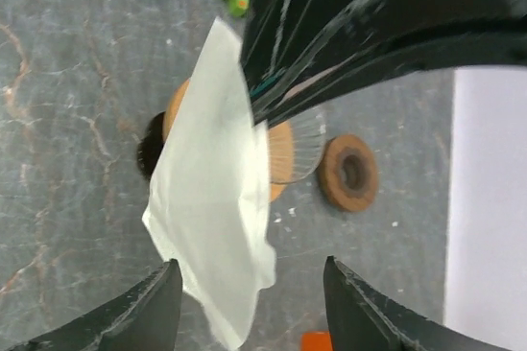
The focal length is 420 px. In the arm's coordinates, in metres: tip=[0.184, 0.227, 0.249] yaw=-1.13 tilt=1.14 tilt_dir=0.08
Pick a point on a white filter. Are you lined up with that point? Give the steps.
White filter: pixel (205, 217)
Going straight down, the gripper lands at: (201, 269)
Error right in the picture: about -0.001 m
Error up in the picture: about 0.021 m
Picture right, in the arm's axes = (cos(yaw), sin(yaw)) = (cos(-1.13), sin(-1.13)) = (0.427, -0.904)
Picture up, in the arm's axes = (-sin(yaw), cos(yaw)) = (0.904, 0.427)
Move = error right * picture right + error up * picture up = -0.001 * (0.427, -0.904) + 0.021 * (0.904, 0.427) = (0.019, 0.010) m
Goal = tip + move = (0.184, 0.227) + (0.019, 0.010) = (0.203, 0.237) m
Length of the move = sqrt(0.019^2 + 0.010^2) = 0.021 m
Lined up (within 0.02 m)? 0.021 >= 0.02, so no
